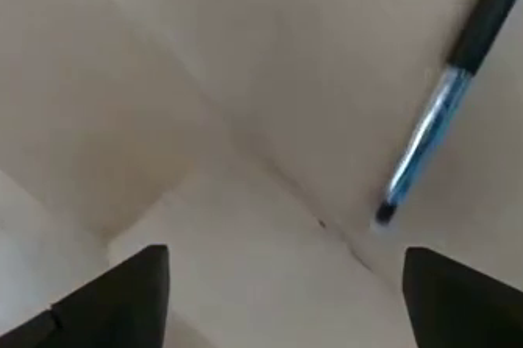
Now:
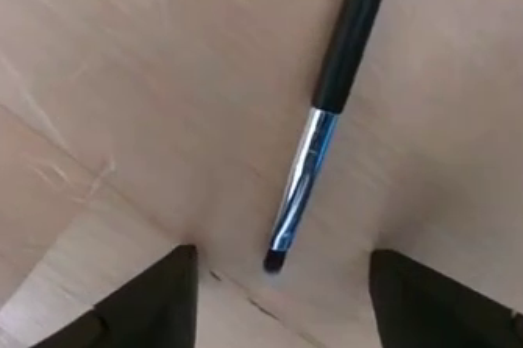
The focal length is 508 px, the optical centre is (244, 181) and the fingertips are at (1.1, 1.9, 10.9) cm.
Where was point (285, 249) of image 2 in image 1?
[397, 202]
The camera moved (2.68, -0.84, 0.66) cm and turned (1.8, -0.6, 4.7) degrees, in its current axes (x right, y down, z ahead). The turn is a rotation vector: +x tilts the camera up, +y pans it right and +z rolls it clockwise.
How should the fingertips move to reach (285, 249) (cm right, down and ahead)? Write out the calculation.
In image 1: (397, 202)
Lens distortion: small
Corrected for the turn = (397, 202) rotated by (-1.8, 0.6, -4.7) degrees = (405, 205)
Parallax in x = 405 - 285 = 120 px
Pixels from centre = 405 - 244 = 161 px
Depth = (focal length * move right - pixels from centre * move ahead) / parallax = (508 * 2.68 - 161 * 0.66) / 120 = (1361.44 - 106.26) / 120 = 1255.18 / 120 = 10.5 cm
Right of the camera = (x - centre x) * depth / focal length = (285 - 244) * 10.5 / 508 = 0.8 cm
Down from the camera = (y - centre y) * depth / focal length = (249 - 181) * 10.5 / 508 = 1.4 cm
From the fingertips = (right, down, depth) - fingertips = (0.8, 1.4, 10.5) - (1.1, 1.9, 10.9) = (-0.3, -0.5, -0.4) cm
Is that point where the fingertips would close? yes
